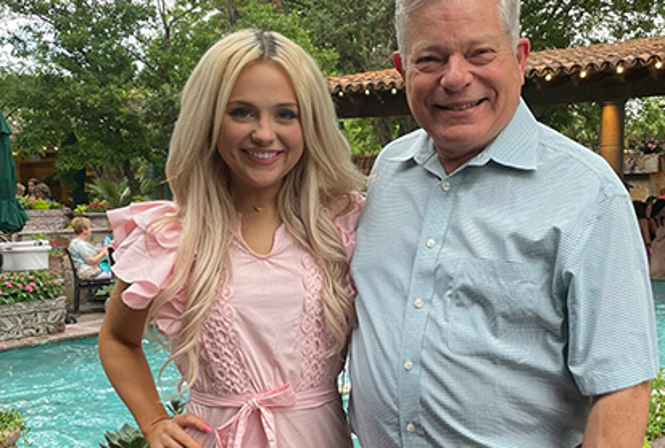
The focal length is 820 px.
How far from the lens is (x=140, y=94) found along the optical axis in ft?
58.9

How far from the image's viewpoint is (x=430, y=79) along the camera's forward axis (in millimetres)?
1625

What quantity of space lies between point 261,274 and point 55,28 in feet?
58.3

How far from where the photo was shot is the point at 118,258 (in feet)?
5.91

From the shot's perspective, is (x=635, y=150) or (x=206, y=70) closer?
(x=206, y=70)

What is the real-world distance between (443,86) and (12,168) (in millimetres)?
12662

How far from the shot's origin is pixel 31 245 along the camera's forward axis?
426 inches

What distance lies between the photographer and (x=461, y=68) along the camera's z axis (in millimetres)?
1596

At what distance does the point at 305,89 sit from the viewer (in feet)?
5.74

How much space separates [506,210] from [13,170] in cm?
1307

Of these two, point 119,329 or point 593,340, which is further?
point 119,329

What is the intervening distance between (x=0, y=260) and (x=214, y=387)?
11.0 meters

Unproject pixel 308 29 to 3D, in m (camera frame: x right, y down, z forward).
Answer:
(-0.55, -4.55, 19.72)

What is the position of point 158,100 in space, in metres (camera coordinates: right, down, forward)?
(-3.63, -2.57, 17.74)

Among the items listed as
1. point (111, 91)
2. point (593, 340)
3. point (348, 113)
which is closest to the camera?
point (593, 340)

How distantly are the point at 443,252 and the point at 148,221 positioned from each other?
65 centimetres

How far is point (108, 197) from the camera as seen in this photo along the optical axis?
18658mm

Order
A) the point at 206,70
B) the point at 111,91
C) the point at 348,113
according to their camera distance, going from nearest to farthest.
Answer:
the point at 206,70
the point at 348,113
the point at 111,91

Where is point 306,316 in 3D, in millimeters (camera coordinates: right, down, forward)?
(-54, 196, 1745)

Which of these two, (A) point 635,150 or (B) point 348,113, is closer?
(B) point 348,113

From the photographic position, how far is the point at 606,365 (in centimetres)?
145

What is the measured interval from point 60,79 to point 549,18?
36.5 ft

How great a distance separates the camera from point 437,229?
165 centimetres
